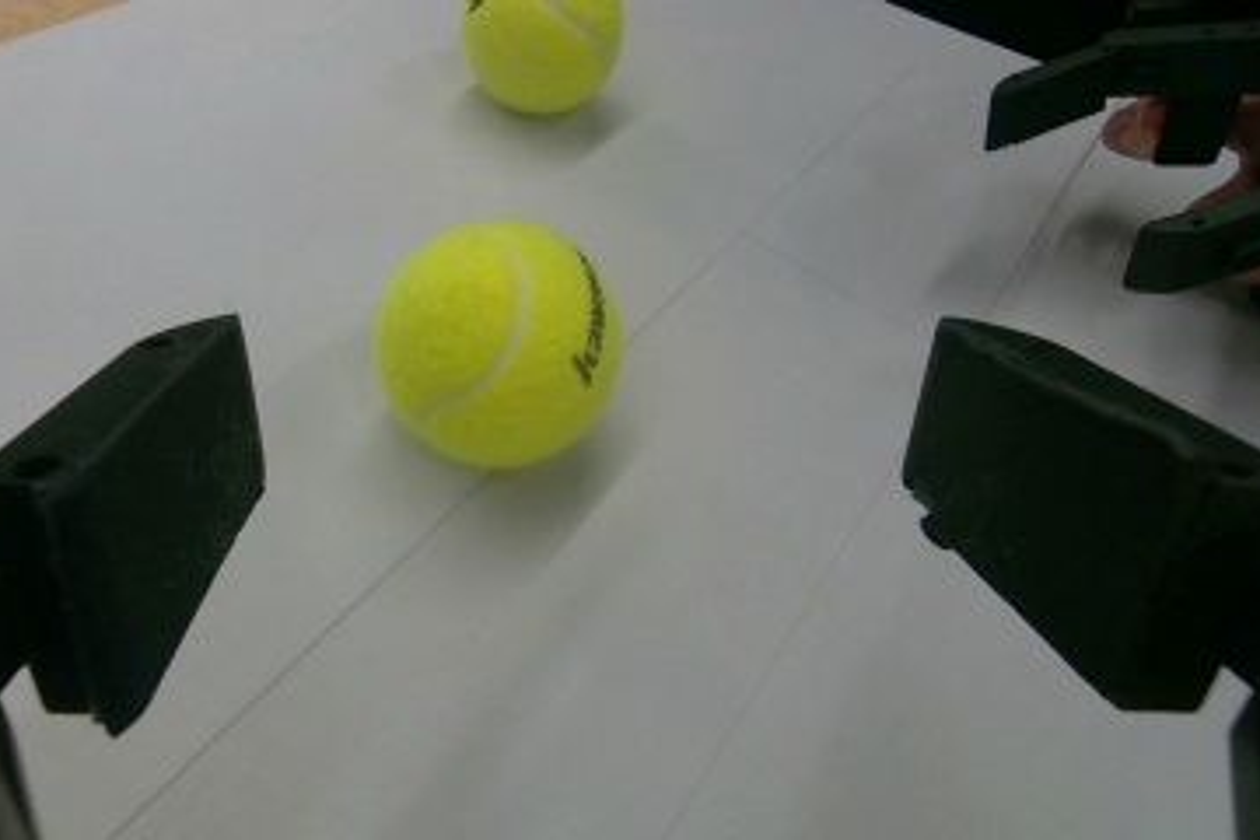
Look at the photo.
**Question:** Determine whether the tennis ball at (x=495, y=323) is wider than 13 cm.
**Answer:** No

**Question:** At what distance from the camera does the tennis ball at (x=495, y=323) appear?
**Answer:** Approx. 17.9 cm

